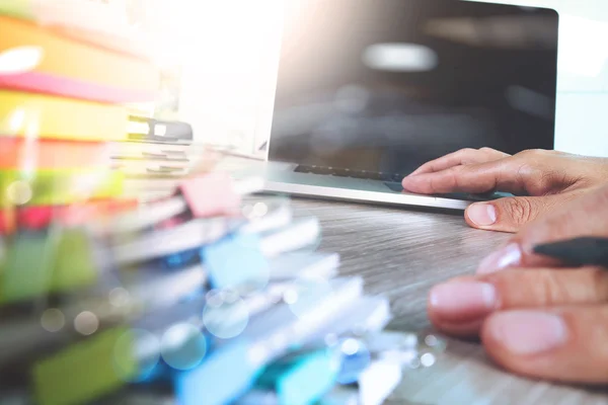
Range to the laptop keyboard at (392, 181)?
0.548 m

